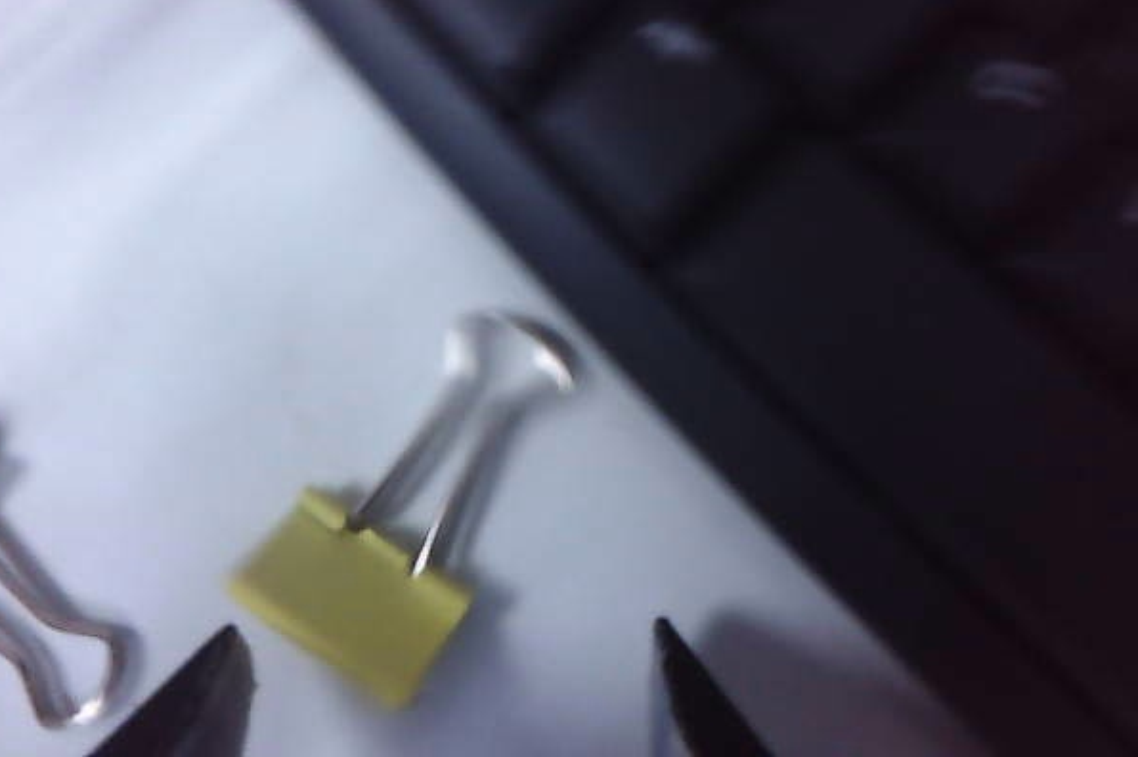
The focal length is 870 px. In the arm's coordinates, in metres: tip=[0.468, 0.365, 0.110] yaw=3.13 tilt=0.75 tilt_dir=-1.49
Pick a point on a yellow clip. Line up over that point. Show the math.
Yellow clip: pixel (358, 595)
Where the gripper would land: (474, 613)
Gap right in the picture ≈ -0.014 m
Gap up in the picture ≈ 0.003 m
Picture right, in the arm's axes = (cos(yaw), sin(yaw)) = (cos(3.13), sin(3.13)) = (-1.000, 0.012)
Picture up, in the arm's axes = (-sin(yaw), cos(yaw)) = (-0.012, -1.000)
Move = gap right · picture right + gap up · picture up = -0.014 · (-1.000, 0.012) + 0.003 · (-0.012, -1.000) = (0.014, -0.003) m
Goal = tip + move = (0.468, 0.365) + (0.014, -0.003) = (0.482, 0.362) m
Length of the move = √(0.014² + (-0.003)²) = 0.014 m
Already lined up (within 0.02 m)? 0.014 < 0.02, so yes
